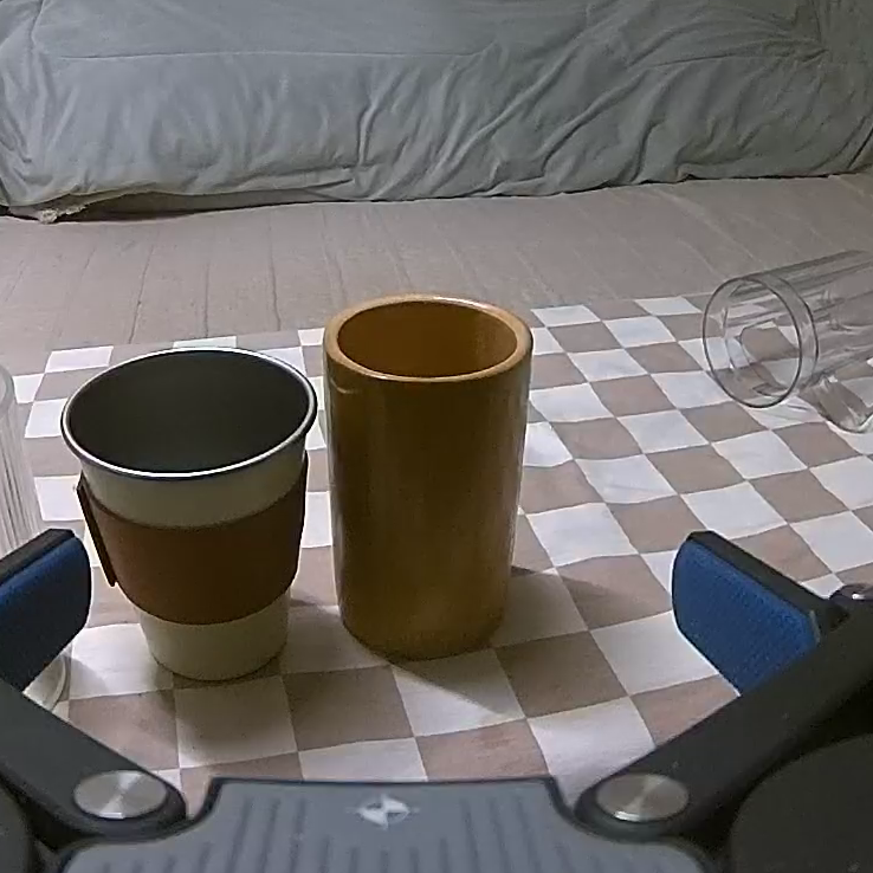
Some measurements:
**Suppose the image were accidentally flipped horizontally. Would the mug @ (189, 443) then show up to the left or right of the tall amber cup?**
Right.

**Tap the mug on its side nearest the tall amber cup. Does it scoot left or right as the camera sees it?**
Left.

